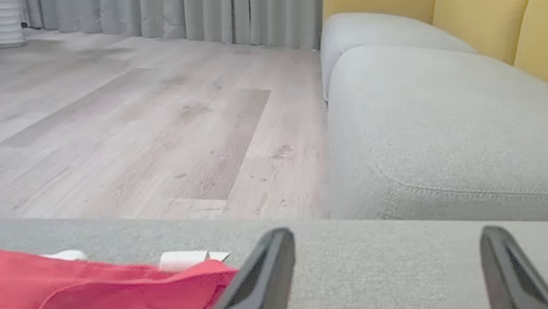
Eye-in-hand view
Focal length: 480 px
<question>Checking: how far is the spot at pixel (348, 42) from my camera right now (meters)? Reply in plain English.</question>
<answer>The camera's distance to the spot at pixel (348, 42) comes out to 1.69 m.</answer>
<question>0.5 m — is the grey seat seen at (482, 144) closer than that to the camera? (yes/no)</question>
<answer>No.</answer>
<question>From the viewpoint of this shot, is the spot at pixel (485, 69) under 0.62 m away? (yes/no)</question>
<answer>No.</answer>
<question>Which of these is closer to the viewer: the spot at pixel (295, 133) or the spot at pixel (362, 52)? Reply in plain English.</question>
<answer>In this photo, of the spot at pixel (295, 133) and the spot at pixel (362, 52), the one closer to the camera is the spot at pixel (362, 52).</answer>
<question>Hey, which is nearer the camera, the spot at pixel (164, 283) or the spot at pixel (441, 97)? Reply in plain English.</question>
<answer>The spot at pixel (164, 283) and the spot at pixel (441, 97) differ in depth, and the closer of them is the spot at pixel (164, 283).</answer>
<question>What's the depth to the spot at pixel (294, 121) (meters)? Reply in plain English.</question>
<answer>Measured from the camera, the spot at pixel (294, 121) is 1.90 m away.</answer>
